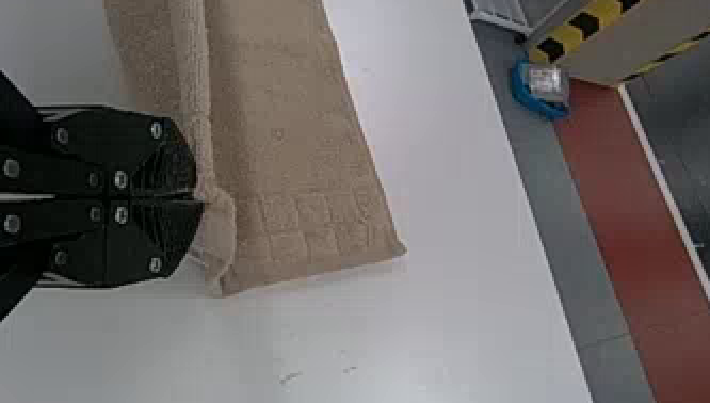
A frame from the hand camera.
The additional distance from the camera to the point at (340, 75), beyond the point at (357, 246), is 2.3 in.
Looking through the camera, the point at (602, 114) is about 101.3 in away.
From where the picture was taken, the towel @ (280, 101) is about 15.6 in away.
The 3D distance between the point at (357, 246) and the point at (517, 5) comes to 92.7 in.
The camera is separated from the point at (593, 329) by 71.8 in.
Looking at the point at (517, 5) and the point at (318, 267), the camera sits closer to the point at (318, 267).
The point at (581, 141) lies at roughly 91.2 in from the camera.
